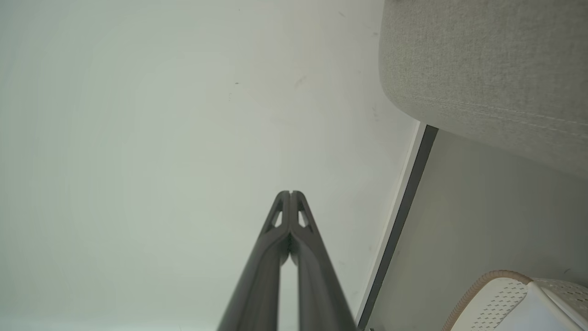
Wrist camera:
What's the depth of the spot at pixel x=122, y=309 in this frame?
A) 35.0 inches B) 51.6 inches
A) 35.0 inches
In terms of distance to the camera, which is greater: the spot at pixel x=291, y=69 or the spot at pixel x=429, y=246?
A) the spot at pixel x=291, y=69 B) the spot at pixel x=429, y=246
B) the spot at pixel x=429, y=246
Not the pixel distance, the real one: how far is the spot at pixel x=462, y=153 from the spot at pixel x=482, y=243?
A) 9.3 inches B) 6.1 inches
A) 9.3 inches
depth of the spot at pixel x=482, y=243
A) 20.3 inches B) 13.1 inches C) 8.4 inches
A) 20.3 inches
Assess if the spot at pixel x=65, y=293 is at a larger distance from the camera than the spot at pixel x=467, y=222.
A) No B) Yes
B) Yes
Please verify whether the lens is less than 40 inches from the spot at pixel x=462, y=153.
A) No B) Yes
B) Yes
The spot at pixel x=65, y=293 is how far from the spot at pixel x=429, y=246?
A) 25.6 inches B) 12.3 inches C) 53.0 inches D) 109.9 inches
C) 53.0 inches
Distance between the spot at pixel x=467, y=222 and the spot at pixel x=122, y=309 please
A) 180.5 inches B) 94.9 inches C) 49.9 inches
C) 49.9 inches
